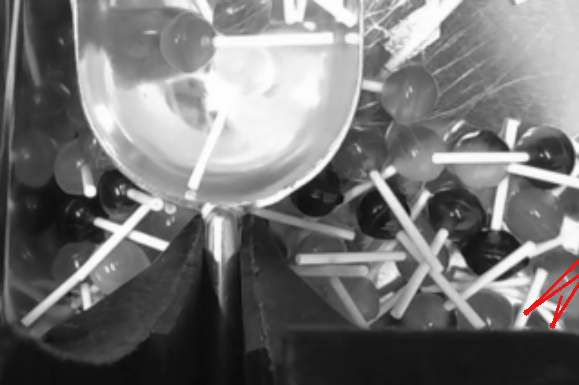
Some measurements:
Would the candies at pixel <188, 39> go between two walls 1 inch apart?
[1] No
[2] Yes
2
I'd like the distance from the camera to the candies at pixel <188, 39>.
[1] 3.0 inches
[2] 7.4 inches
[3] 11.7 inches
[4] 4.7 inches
4
